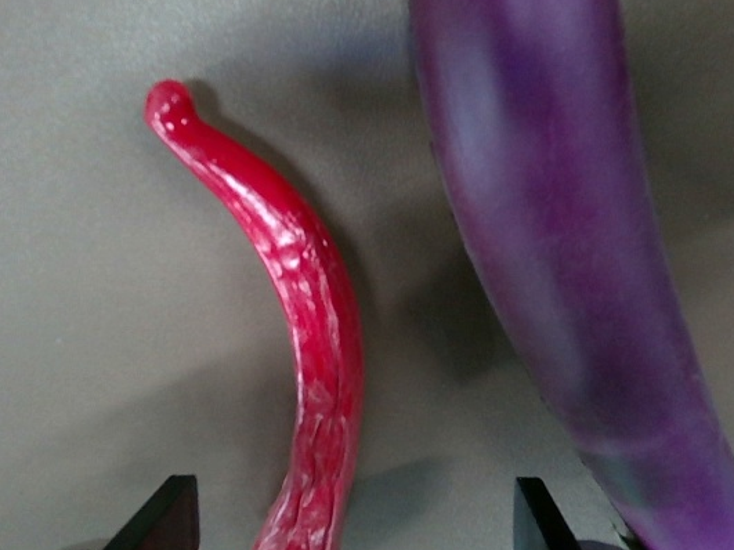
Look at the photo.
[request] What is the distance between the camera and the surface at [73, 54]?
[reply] Somewhere near 4.8 inches.
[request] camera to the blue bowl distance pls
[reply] I don't see any blue bowl in this image.
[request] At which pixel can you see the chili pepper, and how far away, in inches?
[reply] [306, 350], 5.5 inches
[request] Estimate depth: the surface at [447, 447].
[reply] It's about 6.6 inches away.
